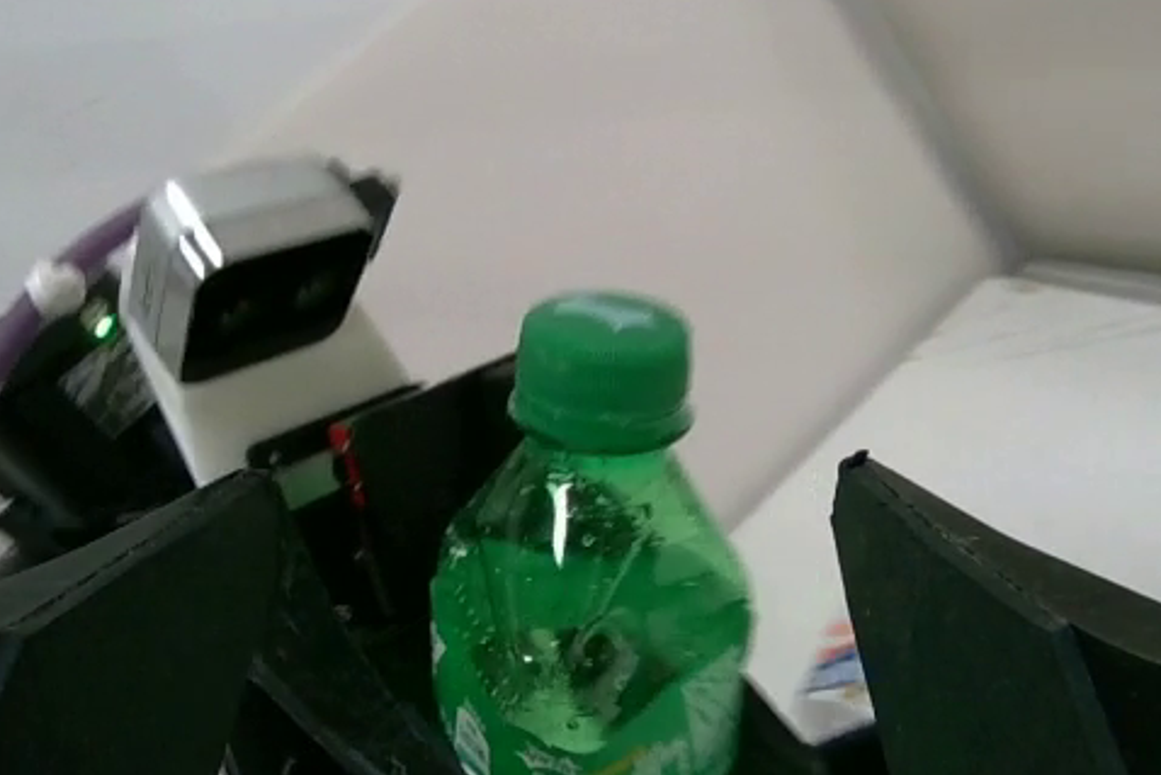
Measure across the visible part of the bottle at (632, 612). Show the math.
Real size ≈ 6.1 cm
Edge pixels: (431, 612), (751, 612)
Apparent size = 751 − 431 = 320 px
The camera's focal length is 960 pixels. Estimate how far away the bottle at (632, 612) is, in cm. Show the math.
Distance = focal length × real size ÷ apparent size = 960 × 6.1 ÷ 320 = 18.3 cm
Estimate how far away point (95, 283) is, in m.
0.24
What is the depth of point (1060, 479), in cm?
72.2
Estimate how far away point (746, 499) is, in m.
0.92
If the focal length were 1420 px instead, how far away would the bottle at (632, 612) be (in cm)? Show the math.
Distance = focal length × real size ÷ apparent size = 1420 × 6.1 ÷ 320 = 27.1 cm
